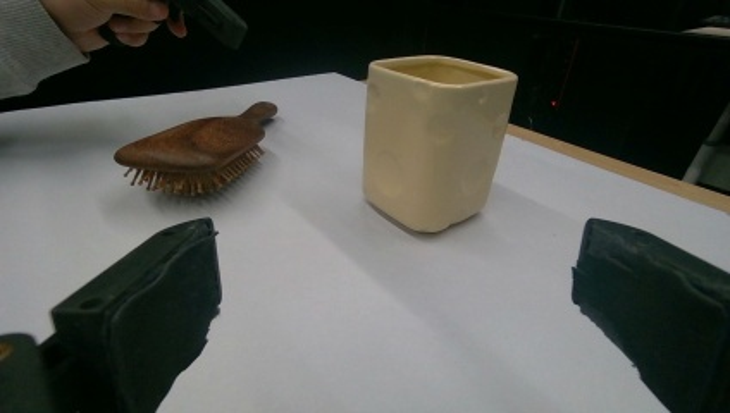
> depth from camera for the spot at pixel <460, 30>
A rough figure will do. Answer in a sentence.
Looking through the camera, the spot at pixel <460, 30> is about 1.46 m away.
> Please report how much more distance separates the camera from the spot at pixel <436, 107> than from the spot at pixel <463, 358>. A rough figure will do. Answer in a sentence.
The distance from the camera to the spot at pixel <436, 107> exceeds that to the spot at pixel <463, 358> by 0.03 m.
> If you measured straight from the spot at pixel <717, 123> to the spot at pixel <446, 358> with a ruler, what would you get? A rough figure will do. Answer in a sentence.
Measured in 3D, the distance from the spot at pixel <717, 123> to the spot at pixel <446, 358> is 1.56 m.
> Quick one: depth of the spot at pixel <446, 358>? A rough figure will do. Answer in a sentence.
The distance between the lens and the spot at pixel <446, 358> is 0.19 m.
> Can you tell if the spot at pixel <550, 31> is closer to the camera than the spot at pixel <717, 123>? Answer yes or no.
yes
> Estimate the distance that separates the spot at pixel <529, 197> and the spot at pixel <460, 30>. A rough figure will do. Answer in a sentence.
The actual distance between the spot at pixel <529, 197> and the spot at pixel <460, 30> is close to 1.34 m.
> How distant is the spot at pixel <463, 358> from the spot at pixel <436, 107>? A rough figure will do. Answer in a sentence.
Measured in 3D, the distance from the spot at pixel <436, 107> to the spot at pixel <463, 358> is 0.14 m.
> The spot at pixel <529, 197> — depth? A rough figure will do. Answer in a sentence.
Along the camera's viewing axis, the spot at pixel <529, 197> is 0.33 m out.
